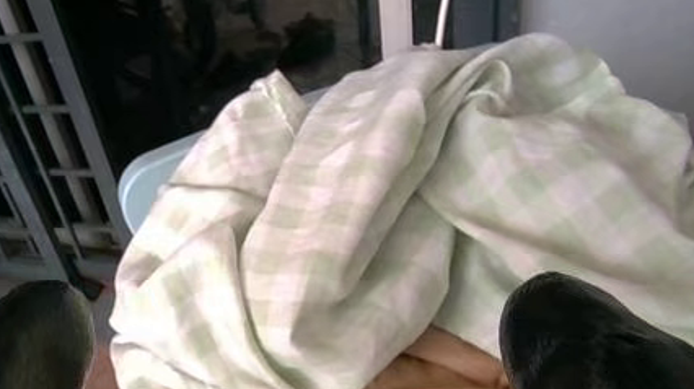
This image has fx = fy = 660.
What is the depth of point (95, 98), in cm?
117.2
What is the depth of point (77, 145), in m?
1.271
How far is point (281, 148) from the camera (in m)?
0.364
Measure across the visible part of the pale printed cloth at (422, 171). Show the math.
Physical span ≈ 14.4 cm
Edge pixels: (400, 56), (454, 334)
Span in pixels = sqrt((454 - 400)^2 + (334 - 56)^2) = 283 px
